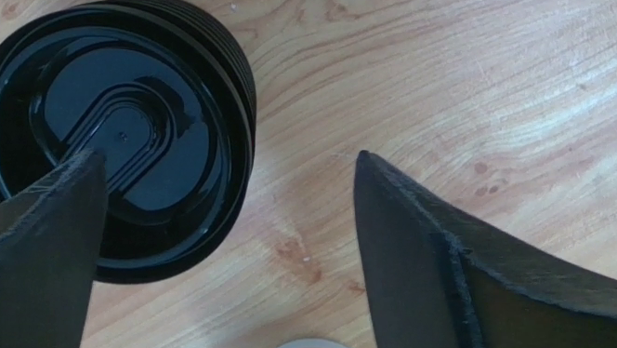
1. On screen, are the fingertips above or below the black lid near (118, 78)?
below
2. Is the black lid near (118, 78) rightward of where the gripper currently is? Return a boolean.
false
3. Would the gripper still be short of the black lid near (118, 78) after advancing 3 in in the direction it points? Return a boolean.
false
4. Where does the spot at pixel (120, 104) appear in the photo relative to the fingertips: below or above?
above
